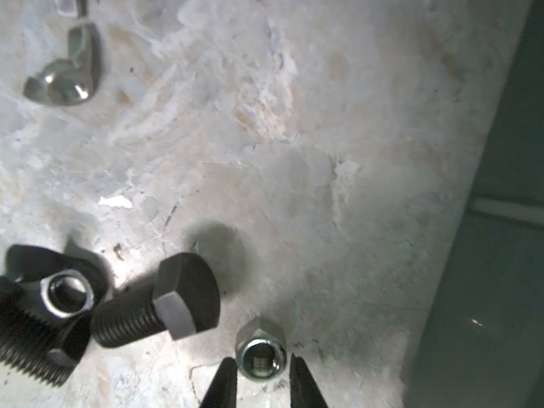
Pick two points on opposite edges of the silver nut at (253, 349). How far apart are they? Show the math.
True span: about 1.8 cm
Opposite edges: (235, 352), (285, 346)
Apparent span = sqrt((285 - 235)^2 + (352 - 346)^2) = 50 px
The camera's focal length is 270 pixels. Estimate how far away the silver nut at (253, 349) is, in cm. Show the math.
Depth = focal length * true span / apparent span = 270 * 1.8 / 50 = 9.7 cm
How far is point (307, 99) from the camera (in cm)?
8.9
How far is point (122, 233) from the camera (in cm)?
9.6
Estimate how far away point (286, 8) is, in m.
0.08
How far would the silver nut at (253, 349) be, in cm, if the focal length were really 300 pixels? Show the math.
Depth = focal length * true span / apparent span = 300 * 1.8 / 50 = 10.8 cm
